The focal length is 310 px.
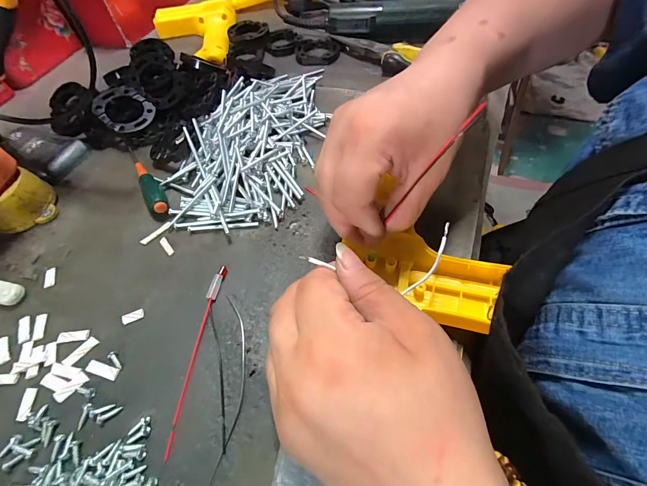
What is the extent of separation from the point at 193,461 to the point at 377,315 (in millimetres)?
144

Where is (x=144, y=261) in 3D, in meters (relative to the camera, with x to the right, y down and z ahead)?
(-0.149, 0.015, 0.262)

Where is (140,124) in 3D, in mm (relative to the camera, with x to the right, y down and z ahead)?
(-195, -127, 337)

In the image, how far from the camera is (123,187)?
30.9 cm

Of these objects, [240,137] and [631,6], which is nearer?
[631,6]

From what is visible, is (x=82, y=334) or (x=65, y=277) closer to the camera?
(x=82, y=334)

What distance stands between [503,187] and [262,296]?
1329mm

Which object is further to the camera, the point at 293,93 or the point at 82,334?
the point at 293,93

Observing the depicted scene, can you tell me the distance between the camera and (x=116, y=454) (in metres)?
0.185

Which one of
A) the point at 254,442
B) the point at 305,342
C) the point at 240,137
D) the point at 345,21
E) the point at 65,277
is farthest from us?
the point at 345,21

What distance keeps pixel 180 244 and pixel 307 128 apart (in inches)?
6.77

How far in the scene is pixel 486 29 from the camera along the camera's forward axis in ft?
0.592

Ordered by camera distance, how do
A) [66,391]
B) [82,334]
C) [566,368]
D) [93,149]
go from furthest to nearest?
[93,149] > [82,334] > [66,391] > [566,368]

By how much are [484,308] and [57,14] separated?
0.668m

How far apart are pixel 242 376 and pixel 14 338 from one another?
7.03 inches

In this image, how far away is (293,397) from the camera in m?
0.121

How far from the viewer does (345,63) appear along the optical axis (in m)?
0.413

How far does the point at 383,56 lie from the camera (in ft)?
1.255

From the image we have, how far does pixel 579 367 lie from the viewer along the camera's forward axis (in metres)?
0.143

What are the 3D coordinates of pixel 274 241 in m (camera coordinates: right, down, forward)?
(-0.040, -0.001, 0.256)

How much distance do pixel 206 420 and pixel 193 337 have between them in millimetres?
56

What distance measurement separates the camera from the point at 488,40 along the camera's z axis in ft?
0.588

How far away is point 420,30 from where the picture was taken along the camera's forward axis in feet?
1.356
